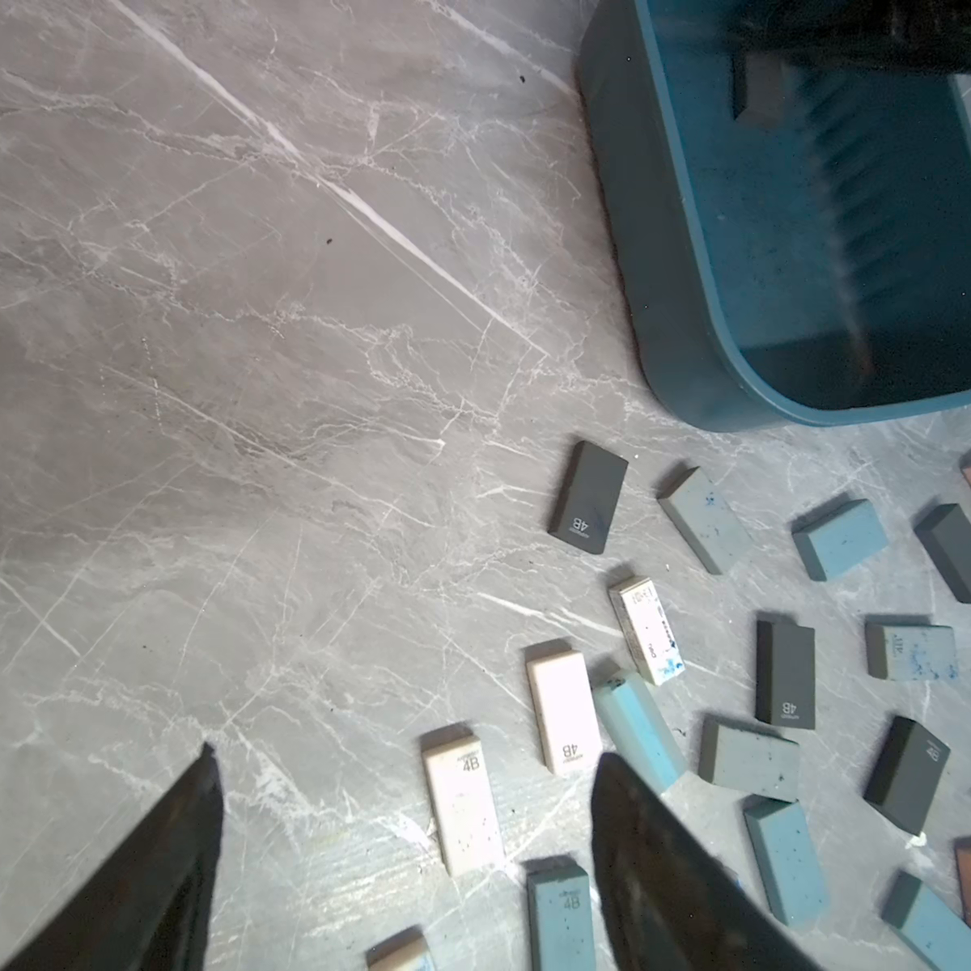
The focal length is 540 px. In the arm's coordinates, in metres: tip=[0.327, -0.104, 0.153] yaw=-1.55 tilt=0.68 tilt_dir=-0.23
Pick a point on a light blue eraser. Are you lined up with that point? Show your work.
Light blue eraser: pixel (846, 534)
Spot straight below the gripper: (346, 668)
Error right in the picture ≈ 0.251 m
Error up in the picture ≈ 0.057 m
Picture right, in the arm's axes = (cos(yaw), sin(yaw)) = (cos(-1.55), sin(-1.55)) = (0.021, -1.000)
Picture up, in the arm's axes = (-sin(yaw), cos(yaw)) = (1.000, 0.021)
Move = error right × picture right + error up × picture up = 0.251 × (0.021, -1.000) + 0.057 × (1.000, 0.021) = (0.062, -0.250) m
New position = tip + move = (0.327, -0.104) + (0.062, -0.250) = (0.389, -0.354) m
Length of the move = √(0.062² + (-0.250)²) = 0.258 m
Lined up (within 0.02 m)? 0.258 ≥ 0.02, so no
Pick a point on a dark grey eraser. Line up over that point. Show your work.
Dark grey eraser: pixel (949, 537)
Spot straight below the gripper: (346, 668)
Error right in the picture ≈ 0.318 m
Error up in the picture ≈ 0.056 m
Picture right, in the arm's axes = (cos(yaw), sin(yaw)) = (cos(-1.55), sin(-1.55)) = (0.021, -1.000)
Picture up, in the arm's axes = (-sin(yaw), cos(yaw)) = (1.000, 0.021)
Move = error right × picture right + error up × picture up = 0.318 × (0.021, -1.000) + 0.056 × (1.000, 0.021) = (0.063, -0.317) m
New position = tip + move = (0.327, -0.104) + (0.063, -0.317) = (0.390, -0.421) m
Length of the move = √(0.063² + (-0.317)²) = 0.323 m
Already lined up (within 0.02 m)? 0.323 ≥ 0.02, so no
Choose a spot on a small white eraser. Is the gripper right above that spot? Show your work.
Small white eraser: pixel (561, 682)
Spot straight below the gripper: (346, 668)
Error right in the picture ≈ 0.092 m
Error up in the picture ≈ -0.006 m
Picture right, in the arm's axes = (cos(yaw), sin(yaw)) = (cos(-1.55), sin(-1.55)) = (0.021, -1.000)
Picture up, in the arm's axes = (-sin(yaw), cos(yaw)) = (1.000, 0.021)
Move = error right × picture right + error up × picture up = 0.092 × (0.021, -1.000) + (-0.006) × (1.000, 0.021) = (-0.004, -0.092) m
New position = tip + move = (0.327, -0.104) + (-0.004, -0.092) = (0.323, -0.196) m
Length of the move = √((-0.004)² + (-0.092)²) = 0.092 m
Lined up (within 0.02 m)? 0.092 ≥ 0.02, so no
